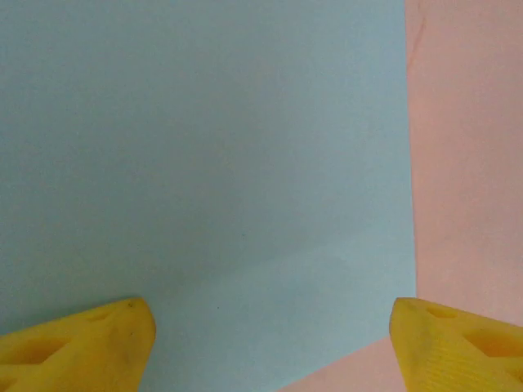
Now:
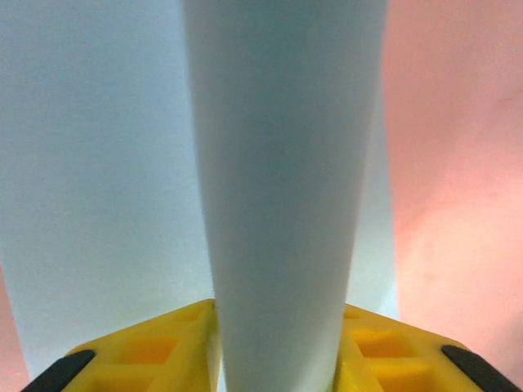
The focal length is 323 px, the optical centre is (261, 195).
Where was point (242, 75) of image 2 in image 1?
out of view
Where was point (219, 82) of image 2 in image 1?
out of view
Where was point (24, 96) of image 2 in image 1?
out of view
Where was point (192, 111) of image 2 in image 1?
out of view
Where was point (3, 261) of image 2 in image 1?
out of view
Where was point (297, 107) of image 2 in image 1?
out of view
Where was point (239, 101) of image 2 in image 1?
out of view
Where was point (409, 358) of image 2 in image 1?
on the gripper
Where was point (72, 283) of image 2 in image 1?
out of view
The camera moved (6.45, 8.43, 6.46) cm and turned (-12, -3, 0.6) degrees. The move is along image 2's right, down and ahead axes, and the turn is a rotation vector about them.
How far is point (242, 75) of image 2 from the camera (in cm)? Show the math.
Same point in image 1: out of view, so can't triangulate
Estimated depth ~ 7.5 cm
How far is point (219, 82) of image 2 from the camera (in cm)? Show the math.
Same point in image 1: out of view, so can't triangulate
Estimated depth ~ 7.6 cm
